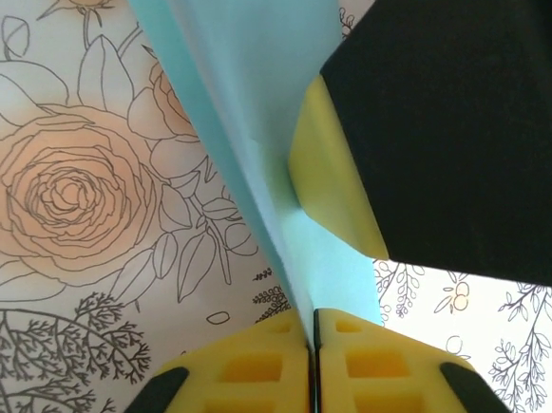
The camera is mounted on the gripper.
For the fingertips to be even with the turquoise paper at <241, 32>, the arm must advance 4.2 cm.
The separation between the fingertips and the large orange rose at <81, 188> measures 6.6 cm.
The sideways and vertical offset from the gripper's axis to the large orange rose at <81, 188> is 5.6 cm left and 3.4 cm up.
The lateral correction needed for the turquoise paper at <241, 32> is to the left.
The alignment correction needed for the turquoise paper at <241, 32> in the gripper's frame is 2.0 cm left and 6.6 cm up.
